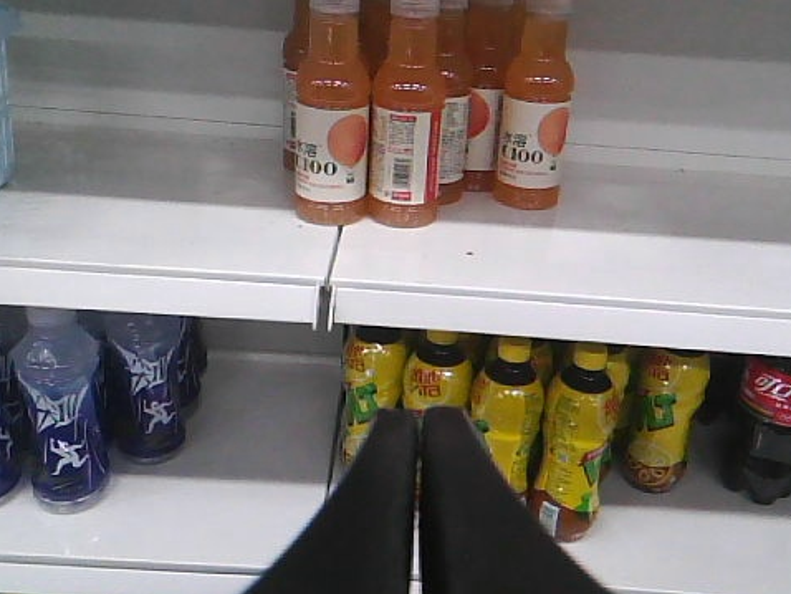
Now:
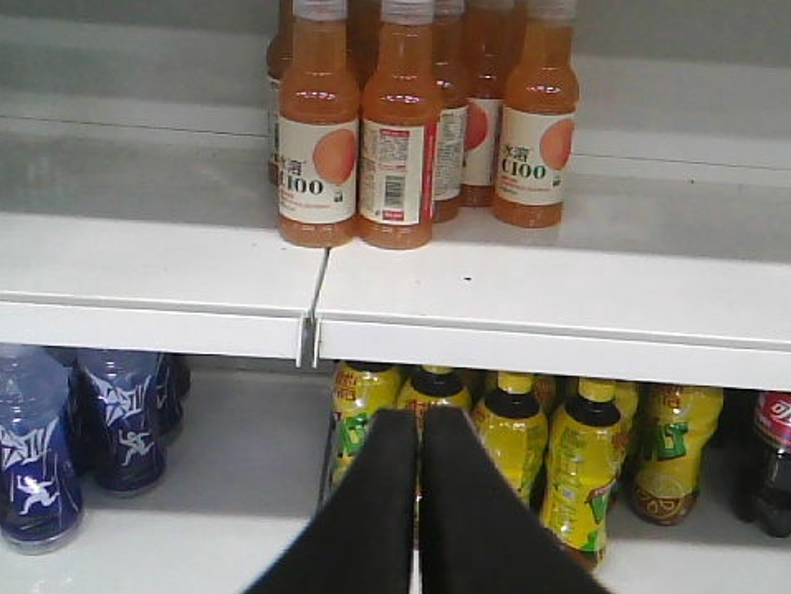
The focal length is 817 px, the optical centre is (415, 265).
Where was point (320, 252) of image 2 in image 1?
[333, 229]
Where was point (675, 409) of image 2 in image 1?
[664, 381]
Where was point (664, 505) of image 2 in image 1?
[654, 473]
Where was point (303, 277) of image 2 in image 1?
[318, 250]
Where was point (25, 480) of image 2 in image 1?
[58, 443]
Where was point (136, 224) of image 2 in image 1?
[162, 203]
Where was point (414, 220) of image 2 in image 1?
[420, 201]
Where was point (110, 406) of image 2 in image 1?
[135, 376]
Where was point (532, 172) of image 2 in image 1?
[530, 157]
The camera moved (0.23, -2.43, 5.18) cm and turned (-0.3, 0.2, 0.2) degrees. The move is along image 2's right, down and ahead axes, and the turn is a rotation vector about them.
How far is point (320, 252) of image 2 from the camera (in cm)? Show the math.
In image 1: (333, 229)
Lens distortion: small
Without the rotation = (333, 229) rotated by (0.3, -0.2, -0.2) degrees = (330, 225)
Disparity in y = 225 − 252 = -27 px
Pixels from centre = 225 − 265 = -40 px
Depth = (focal length × move down − pixels from centre × move ahead) / disparity = (817 × (-2.43) − (-40) × 5.18) / (-27) = (-1985.31 − (-207.2)) / (-27) = -1778.11 / (-27) = 65.9 cm
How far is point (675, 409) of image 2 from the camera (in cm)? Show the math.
In image 1: (664, 381)
Lens distortion: small
Without the rotation = (664, 381) rotated by (0.3, -0.2, -0.2) degrees = (661, 376)
Disparity in y = 376 − 409 = -33 px
Pixels from centre = 376 − 265 = 111 px
Depth = (focal length × move down − pixels from centre × move ahead) / disparity = (817 × (-2.43) − 111 × 5.18) / (-33) = (-1985.31 − 574.98) / (-33) = -2560.29 / (-33) = 77.6 cm
